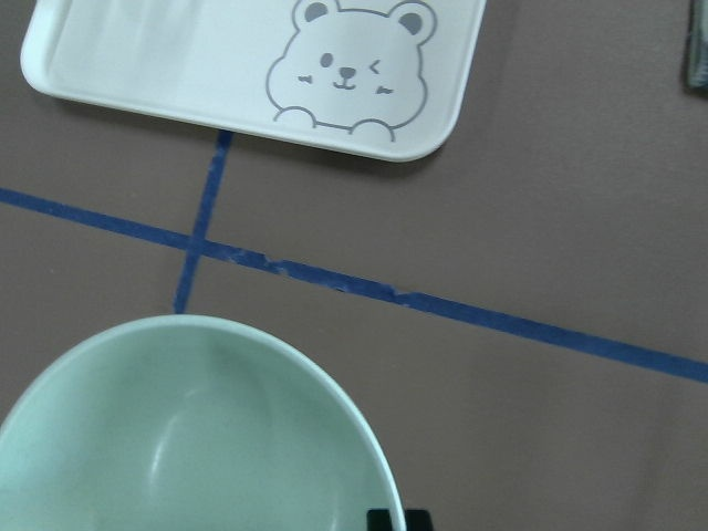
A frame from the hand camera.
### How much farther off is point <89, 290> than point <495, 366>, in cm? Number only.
5.8

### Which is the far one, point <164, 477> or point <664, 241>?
point <664, 241>

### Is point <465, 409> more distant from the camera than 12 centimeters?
yes

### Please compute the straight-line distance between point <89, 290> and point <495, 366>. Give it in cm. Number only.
25.7

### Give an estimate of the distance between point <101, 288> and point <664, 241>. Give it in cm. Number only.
33.2

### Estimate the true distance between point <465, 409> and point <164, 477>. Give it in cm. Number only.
15.5

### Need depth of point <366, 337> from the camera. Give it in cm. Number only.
29.0

